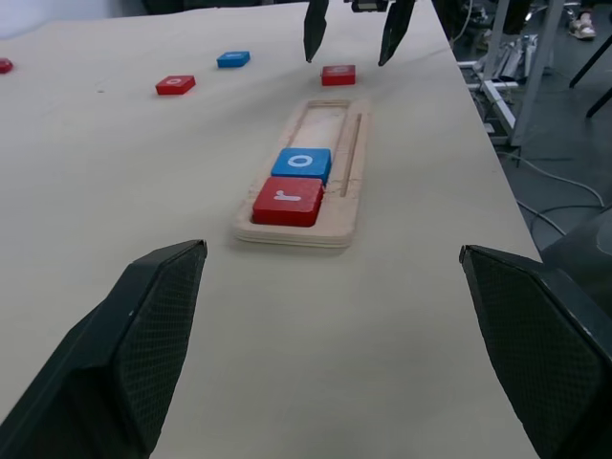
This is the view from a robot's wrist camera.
- The point at column 341, row 426 is how far from the point at column 179, row 328? (in inches) Number only.
= 2.3
- The point at column 138, row 301 and the point at column 310, row 294: distance? (in inches) Number only.
= 3.9
- How much is the distance from the point at column 189, row 273 to the point at column 147, row 338? (in inches) Number only.
= 1.0
- The point at column 310, row 294 or the point at column 147, row 338, which one's closer?
= point at column 147, row 338
- How much farther than the point at column 179, row 328 is the point at column 386, row 159 from the camera? (in inches) Number only.
= 6.0
- Of the two, the point at column 138, row 301 and the point at column 189, row 273, which one is farther back?
= point at column 189, row 273
